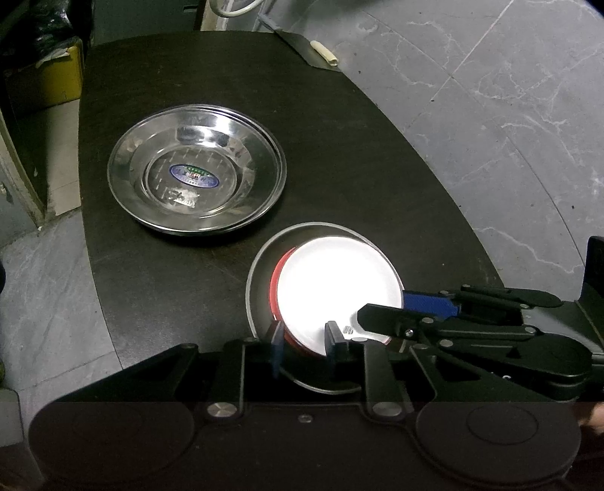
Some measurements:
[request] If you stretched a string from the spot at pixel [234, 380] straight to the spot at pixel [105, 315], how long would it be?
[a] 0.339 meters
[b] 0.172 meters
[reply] [b] 0.172 meters
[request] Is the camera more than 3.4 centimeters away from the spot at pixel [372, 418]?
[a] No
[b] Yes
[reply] [b] Yes
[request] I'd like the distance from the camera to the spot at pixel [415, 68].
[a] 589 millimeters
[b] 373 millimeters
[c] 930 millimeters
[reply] [b] 373 millimeters
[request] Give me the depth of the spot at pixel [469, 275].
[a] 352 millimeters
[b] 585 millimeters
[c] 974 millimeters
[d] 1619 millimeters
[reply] [a] 352 millimeters
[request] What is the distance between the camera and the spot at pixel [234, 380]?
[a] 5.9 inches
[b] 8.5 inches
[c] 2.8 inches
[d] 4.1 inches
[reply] [c] 2.8 inches
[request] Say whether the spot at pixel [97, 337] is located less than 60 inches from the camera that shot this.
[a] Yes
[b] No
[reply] [a] Yes
